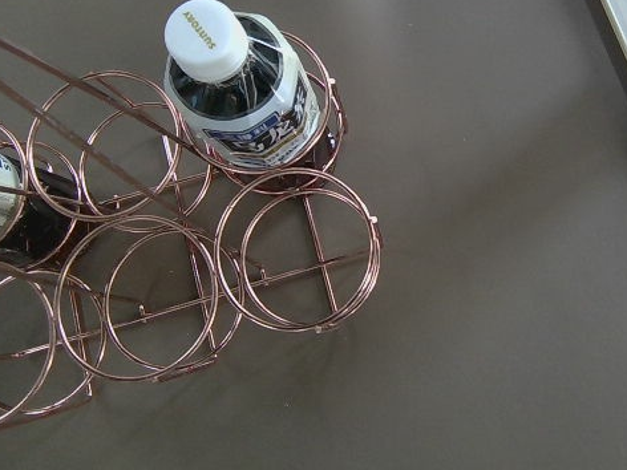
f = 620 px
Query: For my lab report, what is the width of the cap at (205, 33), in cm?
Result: Around 2.9 centimeters.
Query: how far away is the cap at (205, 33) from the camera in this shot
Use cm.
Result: Around 24.7 centimeters.
